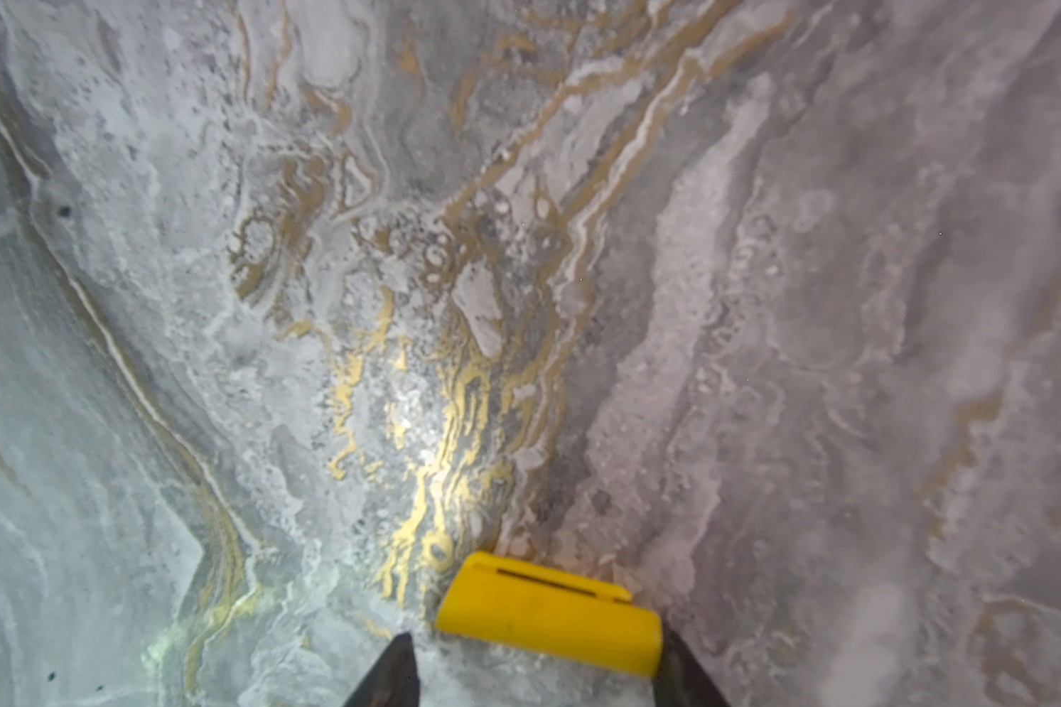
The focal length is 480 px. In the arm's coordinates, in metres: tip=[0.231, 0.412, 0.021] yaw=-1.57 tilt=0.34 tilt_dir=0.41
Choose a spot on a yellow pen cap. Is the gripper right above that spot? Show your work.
Yellow pen cap: pixel (546, 619)
Spot straight below the gripper: (530, 638)
Offset right in the image: about 0.004 m
Offset up in the image: about 0.010 m
Image right, in the arm's axes = (cos(yaw), sin(yaw)) = (cos(-1.57), sin(-1.57)) = (0.001, -1.000)
Image up, in the arm's axes = (-sin(yaw), cos(yaw)) = (1.000, 0.001)
Move = offset right * image right + offset up * image up = 0.004 * (0.001, -1.000) + 0.010 * (1.000, 0.001) = (0.010, -0.004) m
Target = tip + move = (0.231, 0.412) + (0.010, -0.004) = (0.241, 0.408) m
Distance to move = sqrt(0.010^2 + (-0.004)^2) = 0.011 m
Lined up (within 0.02 m)? 0.011 < 0.02, so yes
